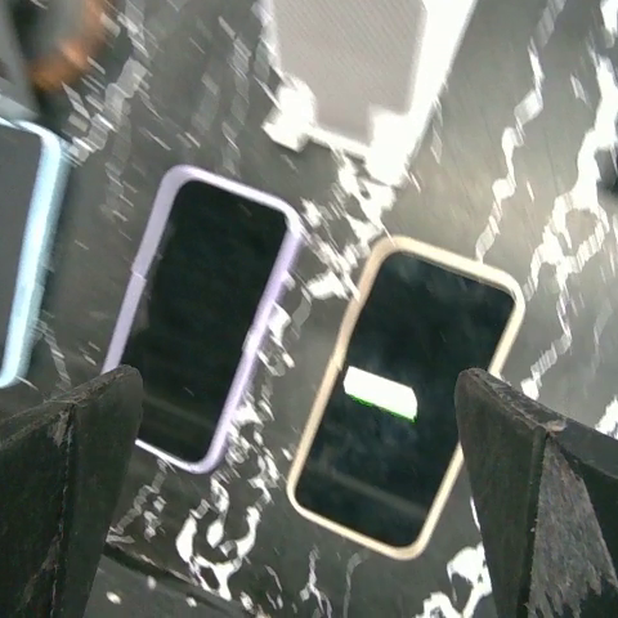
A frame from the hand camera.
### Hit the purple case @ <182, 174> sideways toward the nearest side edge of the frame. Which way is that, left or right?
Left

### With respect to the phone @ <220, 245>, does a rightward slide of the gripper in the camera image move it away from it or toward it?
Away from it

### If the gripper's lateral error is its position minus the phone's, with rightward positive in the camera view, is that error positive or negative?
Positive

